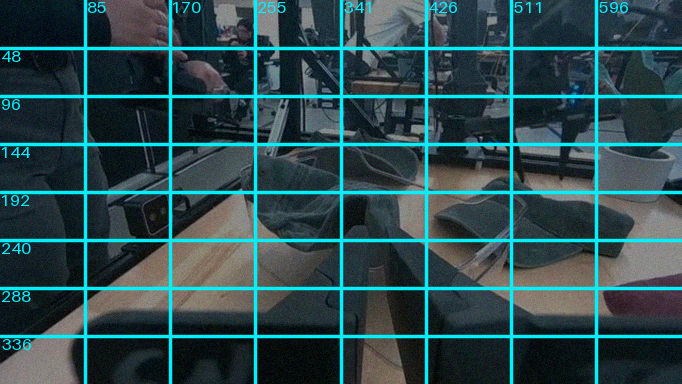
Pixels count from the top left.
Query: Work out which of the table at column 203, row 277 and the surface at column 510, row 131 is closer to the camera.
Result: The table at column 203, row 277
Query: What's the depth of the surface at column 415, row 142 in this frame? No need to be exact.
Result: About 0.82 m
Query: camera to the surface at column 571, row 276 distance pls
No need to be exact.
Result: About 0.40 m
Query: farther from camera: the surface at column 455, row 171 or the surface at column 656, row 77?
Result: The surface at column 455, row 171
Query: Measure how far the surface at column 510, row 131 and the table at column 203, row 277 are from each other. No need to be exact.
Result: About 0.45 m
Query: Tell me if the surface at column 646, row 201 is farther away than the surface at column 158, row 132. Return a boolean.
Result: False
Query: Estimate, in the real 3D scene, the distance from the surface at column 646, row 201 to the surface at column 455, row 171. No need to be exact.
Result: About 0.33 m
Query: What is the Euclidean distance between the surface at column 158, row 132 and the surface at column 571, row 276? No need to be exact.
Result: About 3.57 m
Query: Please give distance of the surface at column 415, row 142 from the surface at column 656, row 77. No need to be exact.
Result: About 0.43 m
